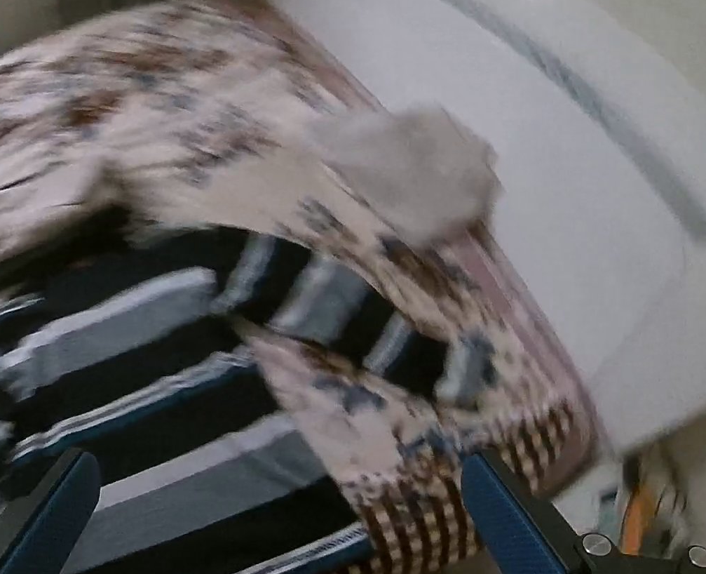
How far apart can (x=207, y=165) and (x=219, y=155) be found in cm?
3.7

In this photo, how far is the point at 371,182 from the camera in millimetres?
834

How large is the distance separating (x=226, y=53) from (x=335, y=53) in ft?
1.091

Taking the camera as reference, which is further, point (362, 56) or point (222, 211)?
point (362, 56)

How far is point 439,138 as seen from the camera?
0.862 meters

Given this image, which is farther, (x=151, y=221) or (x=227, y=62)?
(x=227, y=62)

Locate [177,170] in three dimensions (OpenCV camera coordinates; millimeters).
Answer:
(-355, -246, 812)

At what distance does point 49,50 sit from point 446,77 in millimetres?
1301

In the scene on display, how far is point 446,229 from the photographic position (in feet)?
2.659

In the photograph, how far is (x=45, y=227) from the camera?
60.8 centimetres

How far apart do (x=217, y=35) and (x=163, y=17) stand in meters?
0.300

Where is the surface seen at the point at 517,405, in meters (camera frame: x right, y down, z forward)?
(0.281, 0.191, 0.664)

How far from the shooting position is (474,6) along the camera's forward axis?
754mm

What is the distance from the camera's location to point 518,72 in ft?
2.391

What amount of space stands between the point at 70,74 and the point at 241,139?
683 millimetres

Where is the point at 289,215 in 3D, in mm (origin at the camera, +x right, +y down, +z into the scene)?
(-115, -133, 789)

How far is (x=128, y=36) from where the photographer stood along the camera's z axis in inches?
43.83

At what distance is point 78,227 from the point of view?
0.628 metres

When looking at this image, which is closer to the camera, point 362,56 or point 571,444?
point 571,444

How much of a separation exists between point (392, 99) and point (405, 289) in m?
0.582

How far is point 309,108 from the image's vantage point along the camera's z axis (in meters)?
0.970
